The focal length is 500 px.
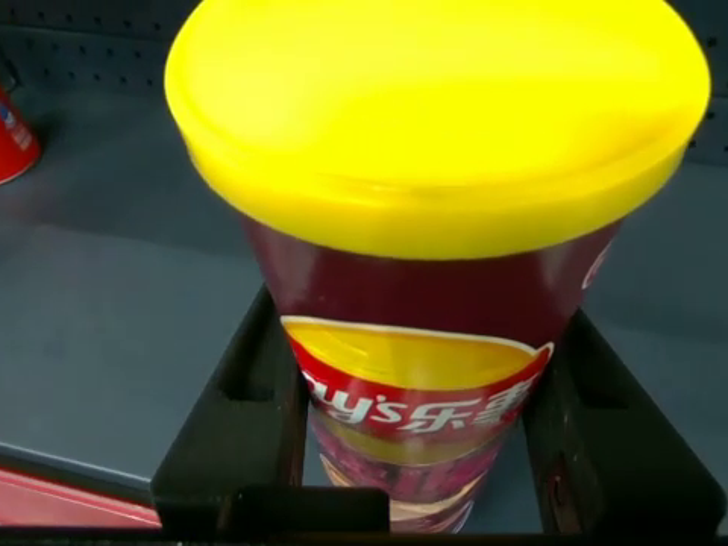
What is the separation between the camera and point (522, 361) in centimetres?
7.4

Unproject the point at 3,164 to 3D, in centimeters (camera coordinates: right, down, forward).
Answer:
(-25.0, -7.6, 34.9)

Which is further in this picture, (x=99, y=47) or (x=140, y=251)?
(x=99, y=47)

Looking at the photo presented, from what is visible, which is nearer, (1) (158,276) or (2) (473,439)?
(2) (473,439)

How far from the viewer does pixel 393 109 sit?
52 mm

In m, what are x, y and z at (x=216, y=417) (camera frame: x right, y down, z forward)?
(-0.023, 0.022, 0.077)

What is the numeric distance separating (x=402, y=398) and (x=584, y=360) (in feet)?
0.118

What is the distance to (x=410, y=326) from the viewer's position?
62 millimetres

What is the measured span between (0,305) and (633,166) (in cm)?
34.6

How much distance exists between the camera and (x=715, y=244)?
31.6 cm

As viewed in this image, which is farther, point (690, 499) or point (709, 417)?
point (709, 417)

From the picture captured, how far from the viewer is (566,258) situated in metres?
0.056

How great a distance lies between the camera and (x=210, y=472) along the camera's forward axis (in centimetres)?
6.8

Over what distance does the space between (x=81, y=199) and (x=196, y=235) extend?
95mm

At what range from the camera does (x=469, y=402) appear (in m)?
0.079

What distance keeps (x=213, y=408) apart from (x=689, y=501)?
68 mm

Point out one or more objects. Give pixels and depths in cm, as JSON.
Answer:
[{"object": "yellow lid", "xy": [437, 123], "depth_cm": 5.1}]

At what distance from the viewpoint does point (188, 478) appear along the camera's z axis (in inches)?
2.66
